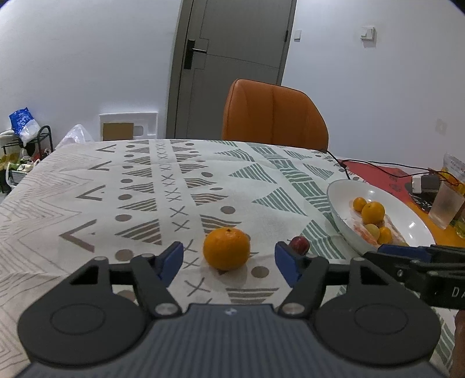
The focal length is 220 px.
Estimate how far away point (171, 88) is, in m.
1.395
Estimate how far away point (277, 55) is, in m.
1.452
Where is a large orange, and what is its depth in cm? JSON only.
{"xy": [226, 249], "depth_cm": 18.1}
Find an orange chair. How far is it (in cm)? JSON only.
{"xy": [273, 116], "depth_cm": 78.1}
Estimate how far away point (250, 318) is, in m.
0.055
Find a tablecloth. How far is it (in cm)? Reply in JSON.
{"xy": [145, 189], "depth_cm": 27.4}
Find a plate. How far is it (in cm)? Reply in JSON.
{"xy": [346, 192], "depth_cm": 31.5}
